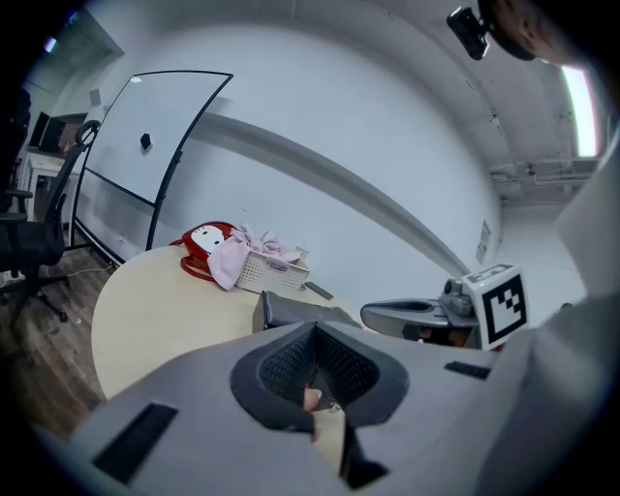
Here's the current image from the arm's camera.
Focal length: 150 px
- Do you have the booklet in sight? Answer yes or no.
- No.
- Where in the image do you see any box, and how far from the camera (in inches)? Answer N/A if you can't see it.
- <291, 311>, 12.3 inches
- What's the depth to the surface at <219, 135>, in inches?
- 30.4 inches.
